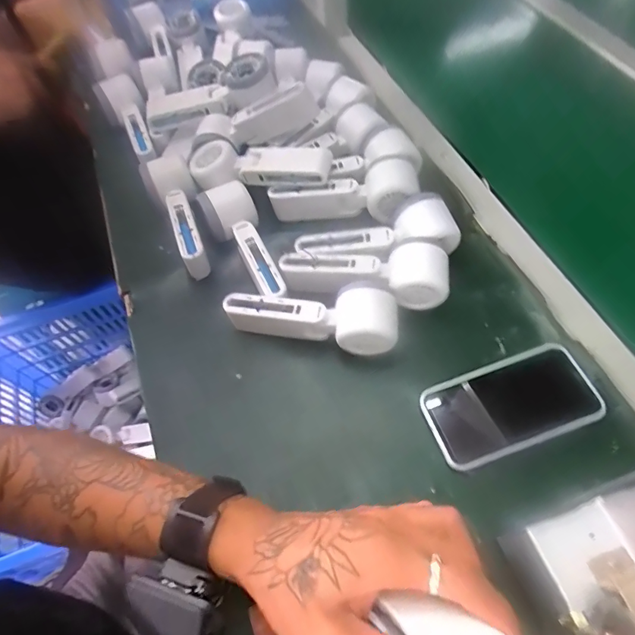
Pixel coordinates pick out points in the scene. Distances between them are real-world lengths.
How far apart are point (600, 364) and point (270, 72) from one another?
1.577 feet

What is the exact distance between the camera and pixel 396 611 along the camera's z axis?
0.804 feet

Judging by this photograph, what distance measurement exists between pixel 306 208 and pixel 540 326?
0.894ft

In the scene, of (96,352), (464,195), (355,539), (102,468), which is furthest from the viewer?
(96,352)

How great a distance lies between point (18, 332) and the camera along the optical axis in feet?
2.844

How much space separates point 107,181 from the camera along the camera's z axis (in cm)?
66.1

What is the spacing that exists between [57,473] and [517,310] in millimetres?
421

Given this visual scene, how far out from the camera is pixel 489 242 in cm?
48.3

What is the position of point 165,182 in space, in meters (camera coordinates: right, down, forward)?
(-0.178, -0.159, 0.520)

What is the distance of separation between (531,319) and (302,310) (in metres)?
0.227

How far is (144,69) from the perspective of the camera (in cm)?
55.7

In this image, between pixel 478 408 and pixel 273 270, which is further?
pixel 273 270

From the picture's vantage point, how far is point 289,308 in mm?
420

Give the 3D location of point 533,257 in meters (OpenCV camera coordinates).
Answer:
(0.234, -0.065, 0.479)

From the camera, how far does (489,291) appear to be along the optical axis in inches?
17.92

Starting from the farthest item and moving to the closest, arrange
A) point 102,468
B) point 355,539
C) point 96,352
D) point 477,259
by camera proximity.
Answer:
point 96,352, point 477,259, point 102,468, point 355,539

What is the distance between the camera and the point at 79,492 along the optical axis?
30.8cm

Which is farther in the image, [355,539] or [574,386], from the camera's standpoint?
[574,386]

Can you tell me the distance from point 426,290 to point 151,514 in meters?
0.293

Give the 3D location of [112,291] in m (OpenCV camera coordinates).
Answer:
(-0.396, -0.050, 0.855)

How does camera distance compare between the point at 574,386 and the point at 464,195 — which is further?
the point at 464,195

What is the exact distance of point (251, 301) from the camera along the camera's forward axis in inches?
16.88

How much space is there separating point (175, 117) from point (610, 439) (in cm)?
56.2
